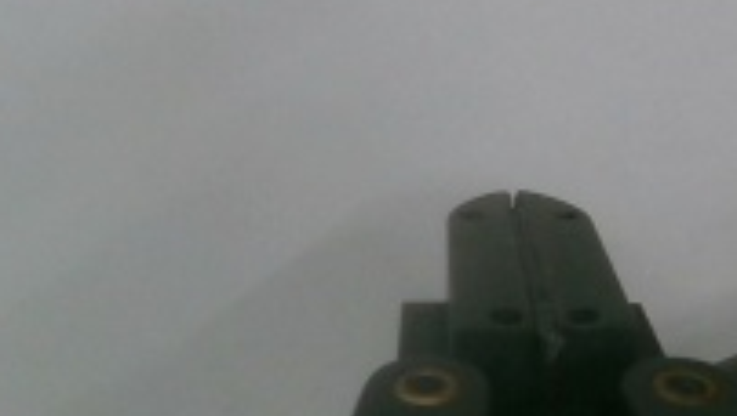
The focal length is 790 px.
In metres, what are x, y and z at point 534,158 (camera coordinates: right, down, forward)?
(0.028, -0.008, 0.131)

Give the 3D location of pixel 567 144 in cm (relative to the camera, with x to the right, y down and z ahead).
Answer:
(3.4, -1.1, 13.2)

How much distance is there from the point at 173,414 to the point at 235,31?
69 mm

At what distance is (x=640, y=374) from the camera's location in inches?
2.77

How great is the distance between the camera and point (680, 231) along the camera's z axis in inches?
4.88

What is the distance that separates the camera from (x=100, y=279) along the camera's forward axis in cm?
12.5

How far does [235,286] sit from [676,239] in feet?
0.230

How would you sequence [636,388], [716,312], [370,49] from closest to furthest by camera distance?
[636,388] → [716,312] → [370,49]

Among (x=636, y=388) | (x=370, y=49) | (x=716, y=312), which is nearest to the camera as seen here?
(x=636, y=388)

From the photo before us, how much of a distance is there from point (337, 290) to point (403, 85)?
0.129 feet

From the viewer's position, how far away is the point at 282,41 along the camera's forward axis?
0.473ft

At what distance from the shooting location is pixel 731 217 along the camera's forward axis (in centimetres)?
12.5

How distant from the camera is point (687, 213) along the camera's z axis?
12.6cm

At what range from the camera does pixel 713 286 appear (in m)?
0.120

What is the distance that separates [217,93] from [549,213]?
2.74 inches

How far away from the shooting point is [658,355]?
0.079 metres

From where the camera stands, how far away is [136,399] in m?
0.116

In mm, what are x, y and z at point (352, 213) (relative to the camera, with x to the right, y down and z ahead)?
(-2, 1, 128)

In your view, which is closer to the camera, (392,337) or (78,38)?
(392,337)

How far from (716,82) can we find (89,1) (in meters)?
0.115

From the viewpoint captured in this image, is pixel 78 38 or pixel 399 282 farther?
pixel 78 38

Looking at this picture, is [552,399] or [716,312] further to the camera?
[716,312]

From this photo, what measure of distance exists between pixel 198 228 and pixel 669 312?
0.244 feet
